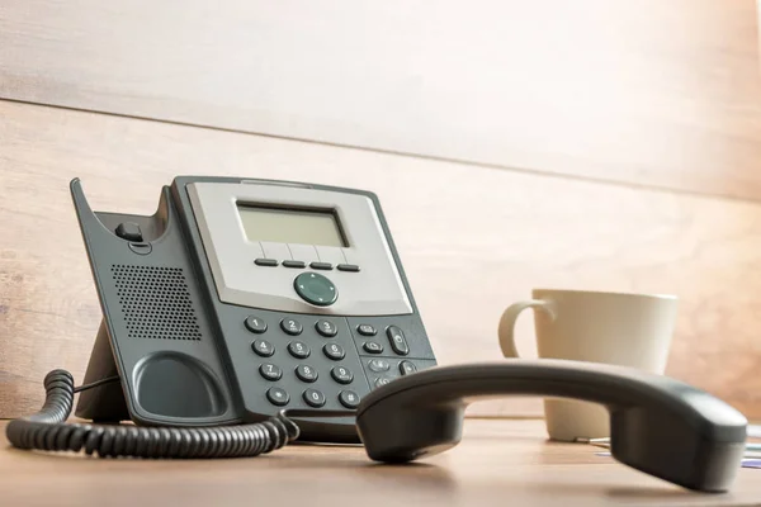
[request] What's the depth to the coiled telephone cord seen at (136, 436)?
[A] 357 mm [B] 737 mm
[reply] [B]
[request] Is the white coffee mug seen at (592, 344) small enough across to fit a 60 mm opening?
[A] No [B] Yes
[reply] [A]
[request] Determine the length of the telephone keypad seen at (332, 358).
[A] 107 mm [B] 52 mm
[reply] [A]
